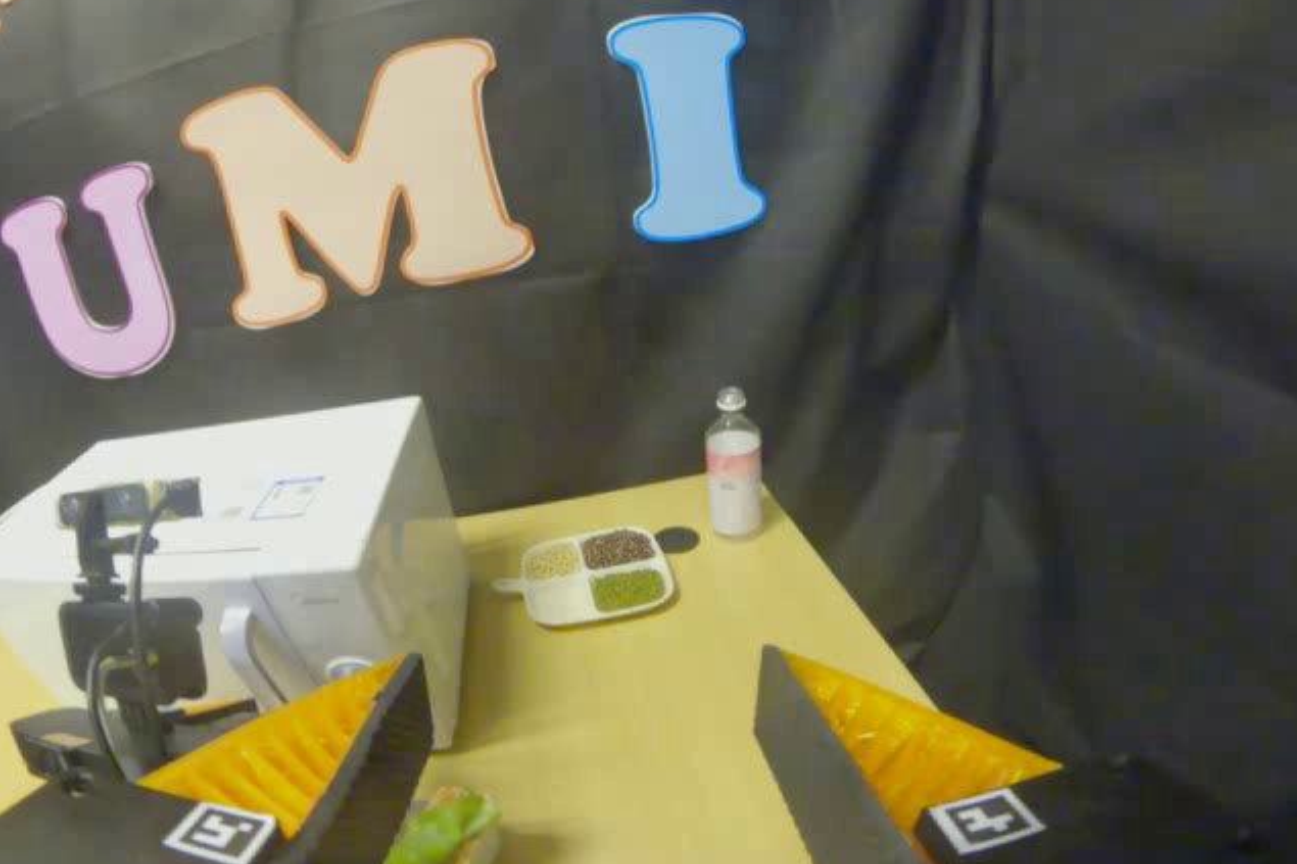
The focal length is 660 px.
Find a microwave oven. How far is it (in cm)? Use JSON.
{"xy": [237, 562], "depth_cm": 38.9}
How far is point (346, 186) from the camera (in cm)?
65.2
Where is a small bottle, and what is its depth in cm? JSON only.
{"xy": [732, 466], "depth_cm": 68.9}
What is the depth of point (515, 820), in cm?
40.6
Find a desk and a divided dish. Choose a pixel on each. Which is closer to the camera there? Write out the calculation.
Desk: pixel (646, 785), depth ≈ 42.7 cm
Divided dish: pixel (597, 577), depth ≈ 68.2 cm
Compare the depths: 42.7 < 68.2
Answer: desk
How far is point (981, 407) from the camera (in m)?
0.844
